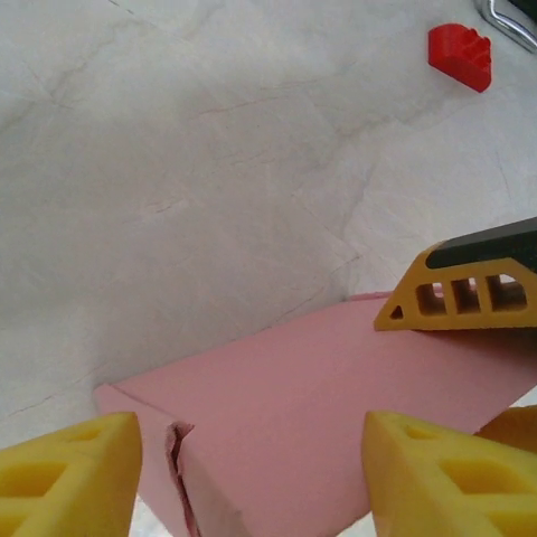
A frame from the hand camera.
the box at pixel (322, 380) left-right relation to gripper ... right
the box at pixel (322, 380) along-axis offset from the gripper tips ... 0.034m
